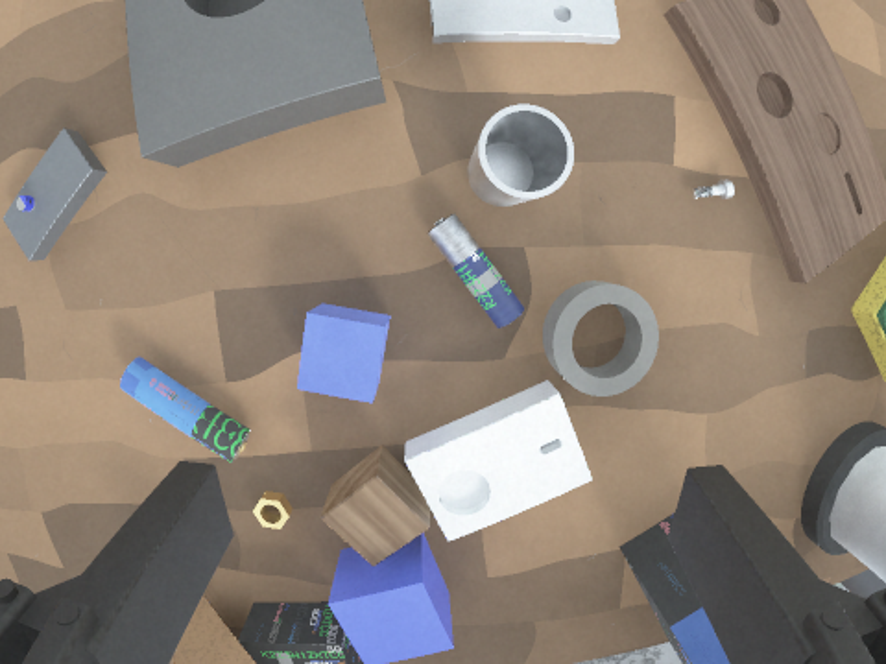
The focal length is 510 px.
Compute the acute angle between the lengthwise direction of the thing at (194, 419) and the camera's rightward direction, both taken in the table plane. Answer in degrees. 32 deg
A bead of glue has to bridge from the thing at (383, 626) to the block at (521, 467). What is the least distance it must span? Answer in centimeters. 1.3 centimetres
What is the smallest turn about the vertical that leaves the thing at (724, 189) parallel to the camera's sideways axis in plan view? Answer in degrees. 12 deg
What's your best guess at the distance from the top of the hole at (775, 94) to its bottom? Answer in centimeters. 0.8 centimetres
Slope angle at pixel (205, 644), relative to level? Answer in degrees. 90 deg
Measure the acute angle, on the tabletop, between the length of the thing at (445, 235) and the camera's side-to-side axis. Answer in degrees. 53 deg
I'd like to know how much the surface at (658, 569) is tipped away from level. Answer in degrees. 90 deg
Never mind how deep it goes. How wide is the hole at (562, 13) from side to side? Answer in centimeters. 0.8 centimetres
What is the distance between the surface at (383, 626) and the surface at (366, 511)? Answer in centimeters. 5.7 centimetres
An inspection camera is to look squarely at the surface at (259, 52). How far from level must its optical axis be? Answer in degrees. 90 deg
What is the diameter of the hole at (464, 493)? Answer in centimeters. 2.3 centimetres
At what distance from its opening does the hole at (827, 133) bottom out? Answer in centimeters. 0.3 centimetres
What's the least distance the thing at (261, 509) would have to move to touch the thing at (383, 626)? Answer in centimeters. 3.2 centimetres
